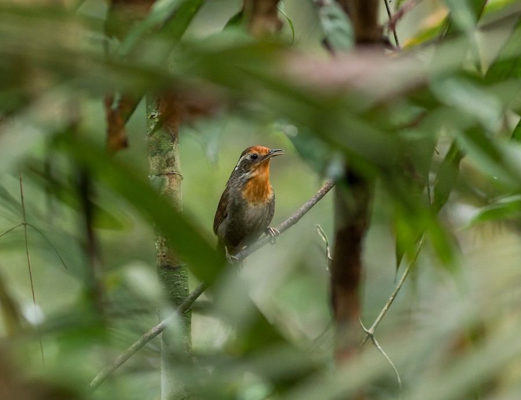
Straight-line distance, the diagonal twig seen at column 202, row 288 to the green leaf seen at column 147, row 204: 19.2cm.
